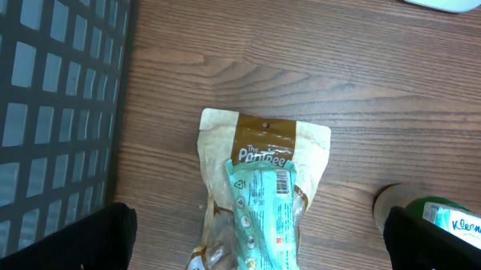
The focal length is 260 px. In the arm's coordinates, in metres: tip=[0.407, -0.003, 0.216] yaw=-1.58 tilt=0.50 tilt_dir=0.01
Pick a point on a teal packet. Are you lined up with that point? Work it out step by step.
Teal packet: at (262, 182)
Spot straight below the gripper: (257, 165)
Error right in the picture ≈ 0.005 m
Error up in the picture ≈ -0.016 m
Picture right, in the arm's axes = (cos(yaw), sin(yaw)) = (cos(-1.58), sin(-1.58)) = (-0.009, -1.000)
Picture up, in the arm's axes = (-sin(yaw), cos(yaw)) = (1.000, -0.009)
Move = error right · picture right + error up · picture up = 0.005 · (-0.009, -1.000) + (-0.016) · (1.000, -0.009) = (-0.016, -0.005) m
Goal = tip + move = (0.407, -0.003) + (-0.016, -0.005) = (0.391, -0.008) m
Length of the move = √((-0.016)² + (-0.005)²) = 0.017 m
Lined up (within 0.02 m)? 0.017 < 0.02, so yes
